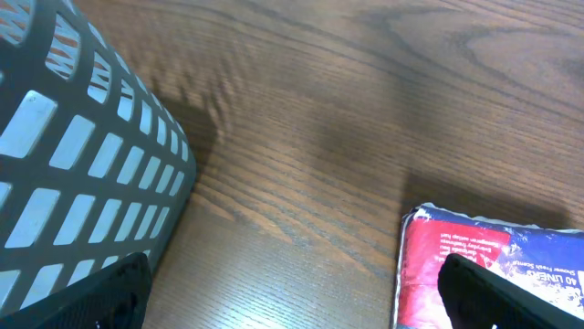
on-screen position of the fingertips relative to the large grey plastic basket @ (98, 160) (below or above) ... Below
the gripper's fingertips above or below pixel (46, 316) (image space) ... Above
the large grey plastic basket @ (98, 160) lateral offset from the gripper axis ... Left: 9.9 centimeters
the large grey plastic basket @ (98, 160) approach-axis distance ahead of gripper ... 6.5 centimeters
